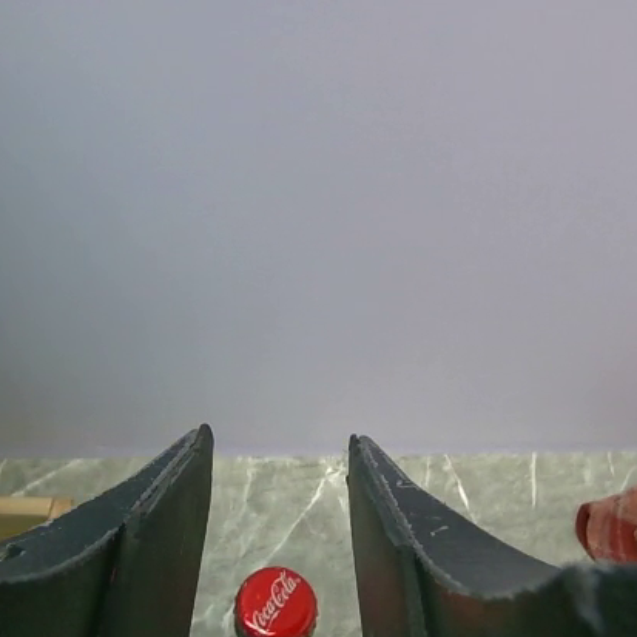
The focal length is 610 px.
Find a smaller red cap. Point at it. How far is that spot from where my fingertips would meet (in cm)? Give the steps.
Where the fingertips would meet: pixel (279, 445), depth: about 14.9 cm
Smaller red cap: pixel (276, 608), depth: about 19.5 cm
Forward = object depth - fingertip depth = 19.5 - 14.9 = 4.6 cm
Right of the fingertips: about -0.3 cm
Down from the fingertips: about 5.8 cm
Total distance = sqrt(forward^2 + right^2 + down^2) = sqrt(4.6^2 + (-0.3)^2 + 5.8^2) = 7.4 cm
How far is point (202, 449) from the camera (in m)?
0.136
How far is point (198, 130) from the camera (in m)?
0.356
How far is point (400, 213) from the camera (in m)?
0.404
